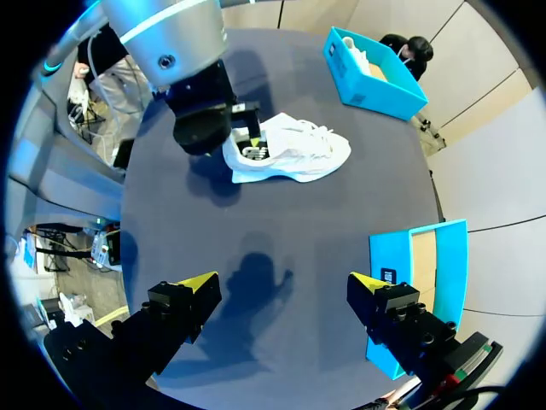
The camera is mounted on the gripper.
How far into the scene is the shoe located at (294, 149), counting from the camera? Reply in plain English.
In this image, the depth of the shoe located at (294, 149) is roughly 0.304 m.
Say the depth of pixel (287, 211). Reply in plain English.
In camera coordinates, pixel (287, 211) has a depth of 0.393 m.
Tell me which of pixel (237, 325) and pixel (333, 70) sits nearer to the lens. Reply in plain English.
Of pixel (237, 325) and pixel (333, 70), the camera is closer to pixel (237, 325).
